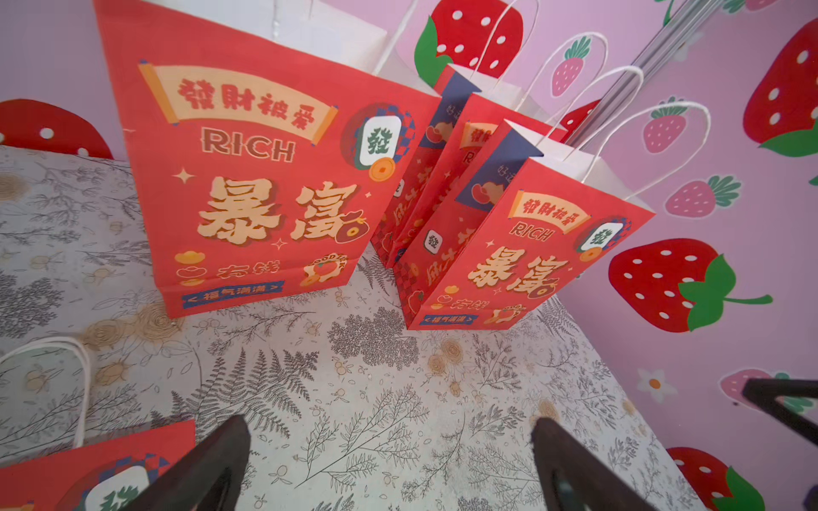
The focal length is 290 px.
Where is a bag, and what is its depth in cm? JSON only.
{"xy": [271, 141], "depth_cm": 19.8}
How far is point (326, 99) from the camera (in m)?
0.192
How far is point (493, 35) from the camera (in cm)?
44.7
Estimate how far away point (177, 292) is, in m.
0.275
